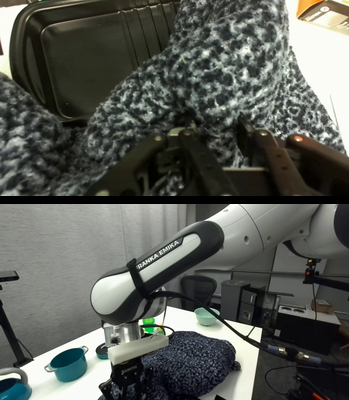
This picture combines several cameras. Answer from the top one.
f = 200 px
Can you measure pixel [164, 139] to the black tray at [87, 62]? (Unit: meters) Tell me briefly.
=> A straight line from pixel [164, 139] to the black tray at [87, 62] would be 0.186 m long.
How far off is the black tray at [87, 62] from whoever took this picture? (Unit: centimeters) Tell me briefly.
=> The black tray at [87, 62] appears at a camera distance of 25.2 cm.
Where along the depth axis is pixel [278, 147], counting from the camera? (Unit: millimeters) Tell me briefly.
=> The estimated depth of pixel [278, 147] from the camera is 102 mm.
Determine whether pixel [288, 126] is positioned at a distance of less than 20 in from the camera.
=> Yes.
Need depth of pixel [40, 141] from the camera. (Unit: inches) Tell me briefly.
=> Pixel [40, 141] is at a depth of 5.9 in.
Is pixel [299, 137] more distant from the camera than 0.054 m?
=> Yes.
